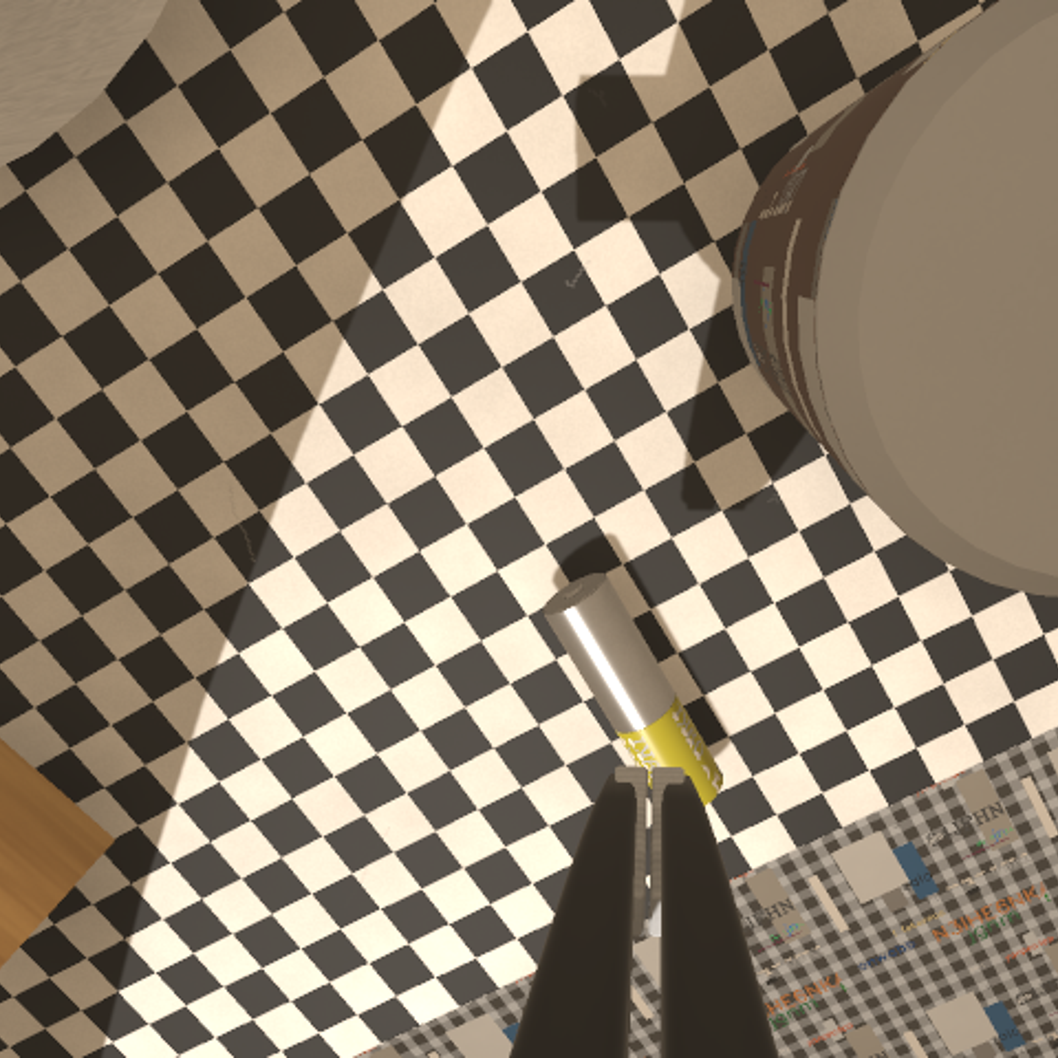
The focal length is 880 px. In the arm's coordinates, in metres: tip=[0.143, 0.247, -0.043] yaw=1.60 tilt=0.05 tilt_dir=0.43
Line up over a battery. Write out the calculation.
Battery: at (629, 682)
Where the gripper would land: (647, 666)
Error right in the image ~ -0.005 m
Error up in the image ~ -0.002 m
Image right, in the arm's axes = (cos(yaw), sin(yaw)) = (cos(1.60), sin(1.60)) = (-0.029, 1.000)
Image up, in the arm's axes = (-sin(yaw), cos(yaw)) = (-1.000, -0.029)
Move = error right * image right + error up * image up = -0.005 * (-0.029, 1.000) + (-0.002) * (-1.000, -0.029) = (0.002, -0.005) m
New position = tip + move = (0.143, 0.247) + (0.002, -0.005) = (0.145, 0.242) m
Distance to move = sqrt(0.002**2 + (-0.005)**2) = 0.005 m
Already lined up (within 0.02 m)? 0.005 < 0.02, so yes
